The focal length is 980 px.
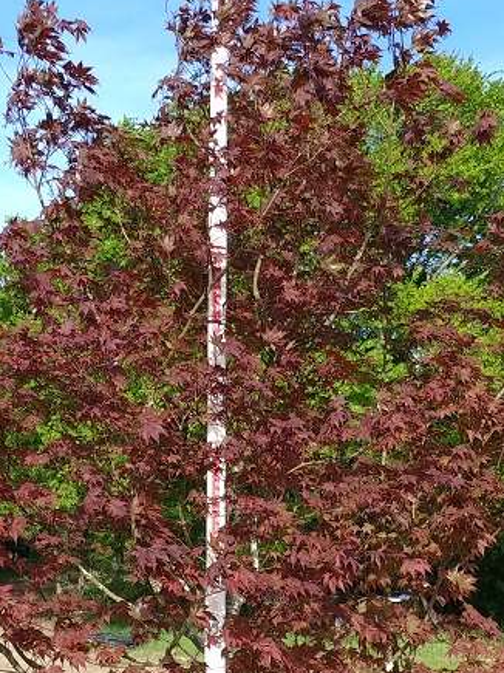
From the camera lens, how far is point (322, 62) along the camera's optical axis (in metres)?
3.55

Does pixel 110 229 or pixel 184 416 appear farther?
pixel 110 229

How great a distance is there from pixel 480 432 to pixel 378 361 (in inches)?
30.0

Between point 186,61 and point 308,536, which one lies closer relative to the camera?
point 308,536

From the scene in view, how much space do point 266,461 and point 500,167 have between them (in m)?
19.3

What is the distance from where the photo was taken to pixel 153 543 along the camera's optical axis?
3090 millimetres

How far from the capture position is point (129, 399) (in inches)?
140

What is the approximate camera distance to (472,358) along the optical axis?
388cm

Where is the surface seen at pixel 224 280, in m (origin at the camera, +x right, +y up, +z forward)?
(-0.09, 0.18, 3.46)

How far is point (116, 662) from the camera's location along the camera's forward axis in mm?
3509

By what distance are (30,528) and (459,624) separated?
174cm

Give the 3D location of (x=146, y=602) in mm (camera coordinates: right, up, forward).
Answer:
(-409, -1018, 3667)

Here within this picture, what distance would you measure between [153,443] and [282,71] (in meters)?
1.40

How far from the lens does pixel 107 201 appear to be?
3978 mm

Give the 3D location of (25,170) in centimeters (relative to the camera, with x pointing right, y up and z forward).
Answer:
(-86, 61, 388)

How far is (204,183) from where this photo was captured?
11.2ft

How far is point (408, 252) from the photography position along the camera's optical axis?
4030 millimetres

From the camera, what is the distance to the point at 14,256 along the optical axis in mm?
3938

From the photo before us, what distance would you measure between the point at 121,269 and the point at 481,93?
21036 mm

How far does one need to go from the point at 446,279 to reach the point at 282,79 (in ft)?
46.8
